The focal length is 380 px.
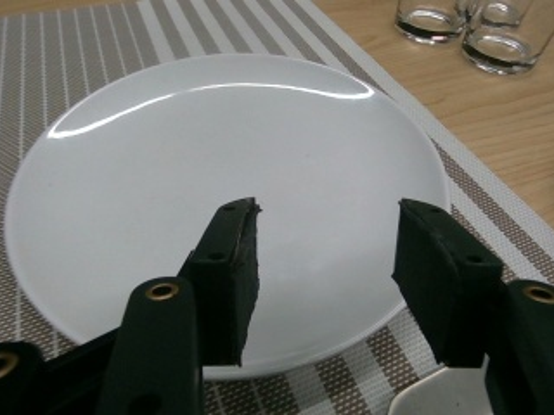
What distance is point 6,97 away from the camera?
0.800 ft

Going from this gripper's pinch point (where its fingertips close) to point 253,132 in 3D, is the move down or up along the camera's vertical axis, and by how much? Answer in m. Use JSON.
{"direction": "up", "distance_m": 0.051}

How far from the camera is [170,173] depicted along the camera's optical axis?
19.6 centimetres

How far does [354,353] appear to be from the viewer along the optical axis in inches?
5.65

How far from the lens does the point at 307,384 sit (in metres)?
0.136

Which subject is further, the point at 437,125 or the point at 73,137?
the point at 437,125

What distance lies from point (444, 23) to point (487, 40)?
0.131ft

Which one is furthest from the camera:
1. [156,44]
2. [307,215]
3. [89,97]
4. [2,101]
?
[156,44]

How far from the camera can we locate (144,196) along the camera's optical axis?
186 mm

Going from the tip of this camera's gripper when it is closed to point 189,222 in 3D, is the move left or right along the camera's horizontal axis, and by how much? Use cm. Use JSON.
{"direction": "left", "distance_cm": 5.5}

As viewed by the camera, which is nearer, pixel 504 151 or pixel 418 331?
pixel 418 331

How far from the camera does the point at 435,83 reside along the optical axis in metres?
0.265

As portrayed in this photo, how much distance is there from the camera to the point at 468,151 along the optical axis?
218 mm

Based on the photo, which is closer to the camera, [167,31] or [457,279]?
[457,279]

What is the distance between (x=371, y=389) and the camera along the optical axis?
0.135 m

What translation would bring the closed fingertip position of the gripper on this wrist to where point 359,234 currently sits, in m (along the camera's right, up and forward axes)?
(0.024, -0.005, 0.059)

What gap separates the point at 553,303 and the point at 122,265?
149 millimetres

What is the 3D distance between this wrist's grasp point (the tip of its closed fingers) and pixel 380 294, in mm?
48

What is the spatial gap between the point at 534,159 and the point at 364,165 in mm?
106

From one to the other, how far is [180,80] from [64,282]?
14.1 cm

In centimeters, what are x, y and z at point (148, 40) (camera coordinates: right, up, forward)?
(-9.9, 12.9, 29.4)

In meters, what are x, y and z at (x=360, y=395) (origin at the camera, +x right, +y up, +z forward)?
(0.030, -0.068, 0.134)

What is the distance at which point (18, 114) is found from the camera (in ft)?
0.765

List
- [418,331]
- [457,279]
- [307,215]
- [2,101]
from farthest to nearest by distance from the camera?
[2,101]
[307,215]
[418,331]
[457,279]

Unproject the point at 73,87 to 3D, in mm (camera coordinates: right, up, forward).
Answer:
(-134, 79, 253)

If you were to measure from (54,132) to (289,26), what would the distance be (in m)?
0.205

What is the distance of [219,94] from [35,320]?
15.5 centimetres
